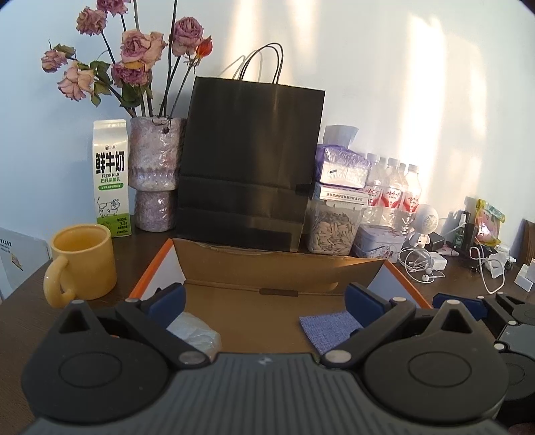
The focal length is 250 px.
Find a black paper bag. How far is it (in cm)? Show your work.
Position in the image: (246, 177)
Endpoints: (182, 154), (313, 172)
Apparent size = sqrt((313 - 182)^2 + (172 - 154)^2) = 132 px
Actual size: about 25.4 cm
Depth = focal length * actual size / apparent size = 250 * 25.4 / 132 = 48.1 cm
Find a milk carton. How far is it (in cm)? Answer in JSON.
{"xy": [110, 136], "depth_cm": 37.9}
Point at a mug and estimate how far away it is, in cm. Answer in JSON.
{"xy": [82, 268], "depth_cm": 24.8}
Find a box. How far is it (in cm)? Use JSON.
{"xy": [374, 240], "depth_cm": 49.4}
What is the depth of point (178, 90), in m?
0.476
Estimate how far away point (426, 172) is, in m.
0.584
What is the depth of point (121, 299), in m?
0.287
